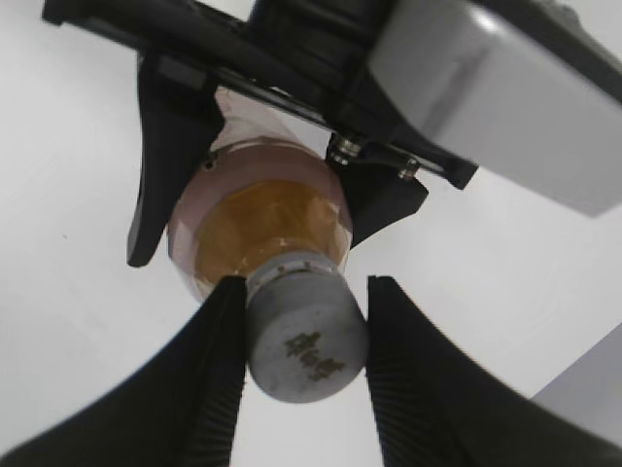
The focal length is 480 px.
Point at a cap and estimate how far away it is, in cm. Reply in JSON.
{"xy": [307, 338], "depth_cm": 10.6}
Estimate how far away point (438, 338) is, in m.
0.089
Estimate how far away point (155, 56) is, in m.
0.116
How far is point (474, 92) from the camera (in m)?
0.080
